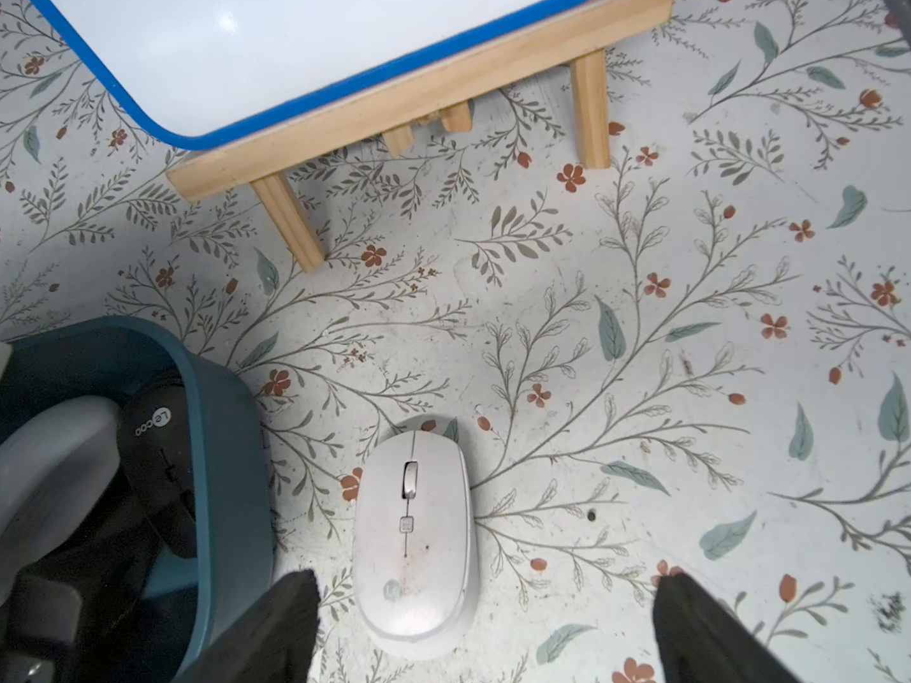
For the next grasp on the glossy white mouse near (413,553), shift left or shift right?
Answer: left
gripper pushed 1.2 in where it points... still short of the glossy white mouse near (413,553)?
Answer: yep
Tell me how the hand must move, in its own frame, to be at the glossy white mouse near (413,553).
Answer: 1.4 in to the left; 3.1 in down; 2.9 in forward
